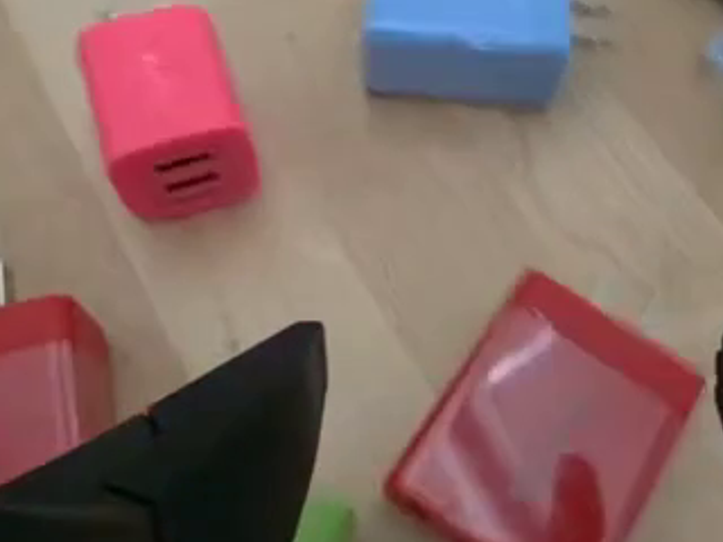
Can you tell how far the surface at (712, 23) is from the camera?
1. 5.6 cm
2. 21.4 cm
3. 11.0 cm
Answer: 2
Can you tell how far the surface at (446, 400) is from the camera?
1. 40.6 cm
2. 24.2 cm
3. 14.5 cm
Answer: 3
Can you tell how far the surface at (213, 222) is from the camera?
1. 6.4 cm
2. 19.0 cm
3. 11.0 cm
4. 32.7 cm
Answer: 2
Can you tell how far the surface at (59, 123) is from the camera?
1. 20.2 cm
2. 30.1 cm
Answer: 1
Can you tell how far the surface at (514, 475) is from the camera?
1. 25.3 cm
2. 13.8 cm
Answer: 2
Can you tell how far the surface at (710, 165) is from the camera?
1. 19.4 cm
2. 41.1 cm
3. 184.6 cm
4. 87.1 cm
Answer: 1
